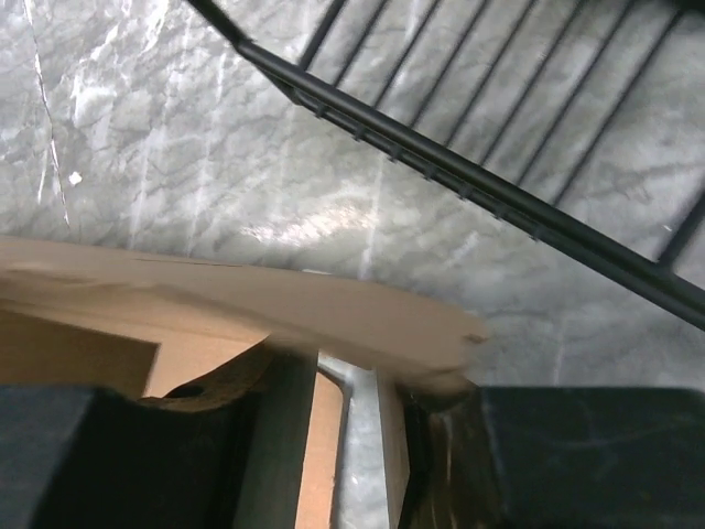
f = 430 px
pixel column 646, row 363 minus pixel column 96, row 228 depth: -0.046 m
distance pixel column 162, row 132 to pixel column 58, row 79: 0.061 m
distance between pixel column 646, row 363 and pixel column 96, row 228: 0.227 m
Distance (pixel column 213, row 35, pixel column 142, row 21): 0.035 m
